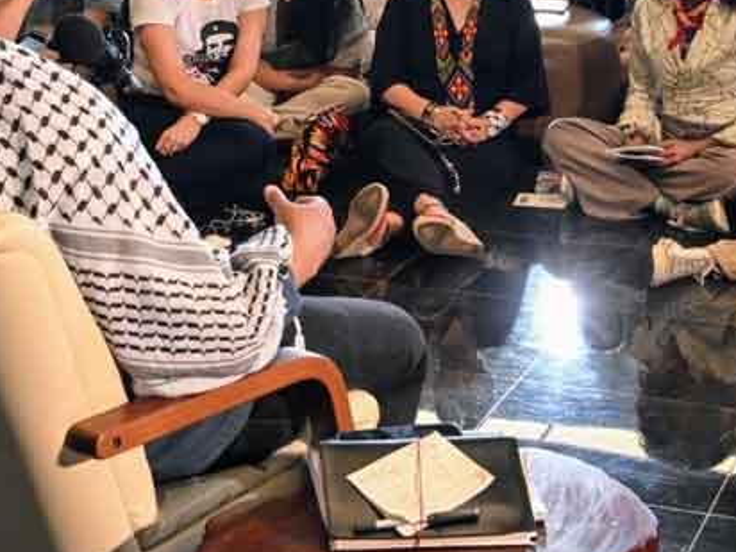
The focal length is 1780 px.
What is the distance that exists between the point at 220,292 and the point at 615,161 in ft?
10.2

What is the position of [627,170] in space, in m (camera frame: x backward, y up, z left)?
(-5.11, 0.30, -0.75)

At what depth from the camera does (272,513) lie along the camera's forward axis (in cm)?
208

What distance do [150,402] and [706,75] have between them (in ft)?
10.8

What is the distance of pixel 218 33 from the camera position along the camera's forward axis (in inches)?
201

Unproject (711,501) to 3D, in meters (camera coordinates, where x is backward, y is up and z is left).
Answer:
(-3.28, -0.41, -0.63)

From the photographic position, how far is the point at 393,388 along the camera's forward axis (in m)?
2.86

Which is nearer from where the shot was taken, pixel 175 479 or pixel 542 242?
pixel 175 479

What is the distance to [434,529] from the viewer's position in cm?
197

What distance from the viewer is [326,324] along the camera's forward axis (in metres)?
2.78

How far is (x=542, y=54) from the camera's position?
533cm

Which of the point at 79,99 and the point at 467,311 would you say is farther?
the point at 467,311

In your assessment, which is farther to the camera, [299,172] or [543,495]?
[299,172]

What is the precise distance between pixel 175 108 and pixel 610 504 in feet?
10.4

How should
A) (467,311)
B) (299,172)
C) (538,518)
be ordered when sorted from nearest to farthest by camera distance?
1. (538,518)
2. (467,311)
3. (299,172)

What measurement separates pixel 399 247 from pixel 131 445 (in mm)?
2932

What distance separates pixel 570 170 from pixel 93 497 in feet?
10.8

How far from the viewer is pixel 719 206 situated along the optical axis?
196 inches

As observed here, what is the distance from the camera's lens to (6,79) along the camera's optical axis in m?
2.08

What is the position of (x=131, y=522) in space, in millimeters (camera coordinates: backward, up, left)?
(-2146, -293, 282)

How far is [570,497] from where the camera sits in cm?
210

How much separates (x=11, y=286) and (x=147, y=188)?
26cm

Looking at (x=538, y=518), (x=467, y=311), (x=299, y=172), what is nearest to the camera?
(x=538, y=518)
